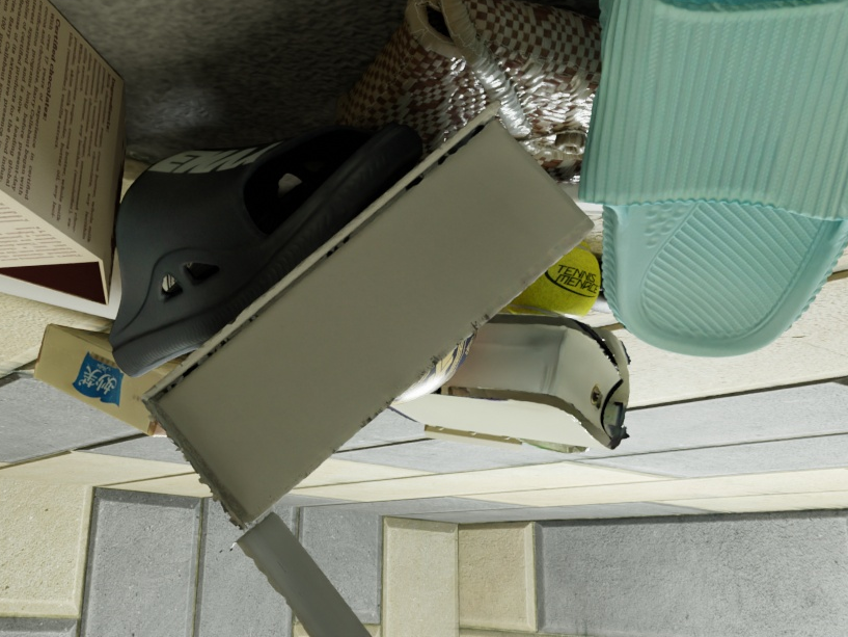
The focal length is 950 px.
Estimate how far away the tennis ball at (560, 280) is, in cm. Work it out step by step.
Edges: (509, 309), (586, 242)
Actual span ≈ 6.8 cm
Span in the image = √((586 − 509)² + (309 − 242)²) = 102 px
Distance = focal length × actual span / span in the image = 950 × 6.8 / 102 = 63.3 cm
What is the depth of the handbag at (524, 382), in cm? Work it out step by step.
Edges: (396, 404), (626, 438)
Actual span ≈ 15.5 cm
Span in the image = √((626 − 396)² + (438 − 404)²) = 232 px
Distance = focal length × actual span / span in the image = 950 × 15.5 / 232 = 63.5 cm
